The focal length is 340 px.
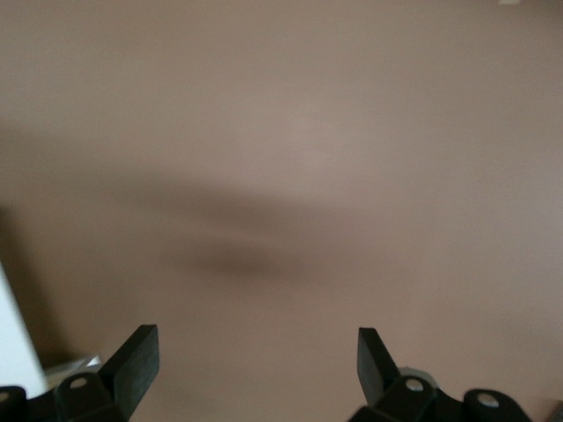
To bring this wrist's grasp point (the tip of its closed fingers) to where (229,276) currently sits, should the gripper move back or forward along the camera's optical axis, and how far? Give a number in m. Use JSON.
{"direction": "forward", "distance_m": 0.270}

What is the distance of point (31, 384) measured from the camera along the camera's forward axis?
36.4 centimetres

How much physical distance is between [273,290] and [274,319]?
0.130 feet

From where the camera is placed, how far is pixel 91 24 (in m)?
0.388

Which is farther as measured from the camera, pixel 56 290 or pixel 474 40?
pixel 56 290

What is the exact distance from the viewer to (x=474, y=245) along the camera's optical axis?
0.436 meters

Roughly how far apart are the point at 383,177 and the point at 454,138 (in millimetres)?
100

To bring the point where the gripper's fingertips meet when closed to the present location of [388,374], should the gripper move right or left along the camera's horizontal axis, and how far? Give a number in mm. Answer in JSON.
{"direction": "right", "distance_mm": 46}

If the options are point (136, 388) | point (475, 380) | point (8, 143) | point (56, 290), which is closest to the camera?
point (136, 388)

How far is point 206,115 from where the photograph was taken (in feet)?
1.332

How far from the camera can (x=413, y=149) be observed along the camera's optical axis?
1.372 ft

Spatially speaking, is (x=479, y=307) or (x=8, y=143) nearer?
(x=8, y=143)

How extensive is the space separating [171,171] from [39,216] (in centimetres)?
17.3

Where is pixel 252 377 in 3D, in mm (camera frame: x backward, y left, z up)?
(-453, 42, -221)

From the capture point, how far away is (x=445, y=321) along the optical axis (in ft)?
1.472

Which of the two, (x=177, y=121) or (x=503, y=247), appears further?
(x=503, y=247)

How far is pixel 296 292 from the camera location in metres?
0.439

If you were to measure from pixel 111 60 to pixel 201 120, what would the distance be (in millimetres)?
124

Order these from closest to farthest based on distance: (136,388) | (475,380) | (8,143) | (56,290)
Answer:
1. (136,388)
2. (8,143)
3. (56,290)
4. (475,380)

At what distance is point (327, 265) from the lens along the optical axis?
43.5 cm

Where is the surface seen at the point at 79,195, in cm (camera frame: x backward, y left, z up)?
(-41.4, 25.0, 2.1)

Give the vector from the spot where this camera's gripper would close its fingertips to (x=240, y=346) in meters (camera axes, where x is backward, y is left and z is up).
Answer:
(-0.283, 0.046, -0.117)

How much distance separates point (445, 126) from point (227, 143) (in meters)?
0.268

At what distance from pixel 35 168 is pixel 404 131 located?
45.0 cm

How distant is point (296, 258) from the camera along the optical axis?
0.433 metres

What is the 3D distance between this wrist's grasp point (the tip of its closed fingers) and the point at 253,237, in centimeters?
26.7

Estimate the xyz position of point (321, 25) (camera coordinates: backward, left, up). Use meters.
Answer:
(-0.396, -0.044, 0.219)
